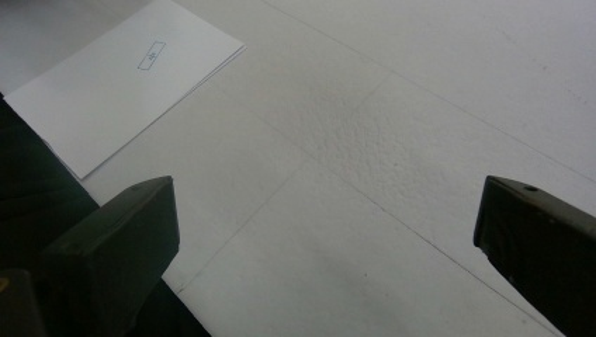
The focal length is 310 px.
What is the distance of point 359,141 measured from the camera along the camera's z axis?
0.196 m

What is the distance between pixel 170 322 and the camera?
150 mm

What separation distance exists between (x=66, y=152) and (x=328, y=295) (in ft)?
0.623

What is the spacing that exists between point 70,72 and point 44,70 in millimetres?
22

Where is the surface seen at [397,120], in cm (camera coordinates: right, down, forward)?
(6.6, -3.2, 20.2)

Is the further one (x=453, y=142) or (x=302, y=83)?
(x=302, y=83)

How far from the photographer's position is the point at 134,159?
197mm

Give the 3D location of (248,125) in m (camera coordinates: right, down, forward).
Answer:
(-0.033, -0.028, 0.205)

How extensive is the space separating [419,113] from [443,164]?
0.040 m

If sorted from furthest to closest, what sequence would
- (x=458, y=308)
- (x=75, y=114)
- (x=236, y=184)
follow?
1. (x=75, y=114)
2. (x=236, y=184)
3. (x=458, y=308)

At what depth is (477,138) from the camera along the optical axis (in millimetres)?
193

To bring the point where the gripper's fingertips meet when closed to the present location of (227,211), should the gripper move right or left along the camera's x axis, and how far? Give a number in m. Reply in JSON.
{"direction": "left", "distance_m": 0.050}

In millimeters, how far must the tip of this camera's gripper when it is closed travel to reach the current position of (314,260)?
67

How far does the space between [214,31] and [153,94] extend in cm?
7.4

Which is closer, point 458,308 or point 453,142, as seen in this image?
point 458,308

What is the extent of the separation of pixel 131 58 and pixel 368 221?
0.711 ft

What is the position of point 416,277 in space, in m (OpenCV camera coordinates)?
(0.062, 0.056, 0.157)

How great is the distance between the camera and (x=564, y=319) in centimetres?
6.6

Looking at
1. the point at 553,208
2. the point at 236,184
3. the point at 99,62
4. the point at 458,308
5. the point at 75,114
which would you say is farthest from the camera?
the point at 99,62

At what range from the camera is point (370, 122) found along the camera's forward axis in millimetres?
202

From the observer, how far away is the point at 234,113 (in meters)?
0.210

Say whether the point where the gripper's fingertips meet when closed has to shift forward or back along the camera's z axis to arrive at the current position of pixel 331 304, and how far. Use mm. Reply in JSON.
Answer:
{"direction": "forward", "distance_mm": 41}

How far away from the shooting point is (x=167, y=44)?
0.244 meters

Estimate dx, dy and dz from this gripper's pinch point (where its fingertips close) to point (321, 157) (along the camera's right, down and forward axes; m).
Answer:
(0.006, -0.013, 0.079)

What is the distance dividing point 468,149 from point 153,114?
20.9 cm

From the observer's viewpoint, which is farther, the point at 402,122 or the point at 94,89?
the point at 94,89

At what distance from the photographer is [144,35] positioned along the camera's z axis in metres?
0.249
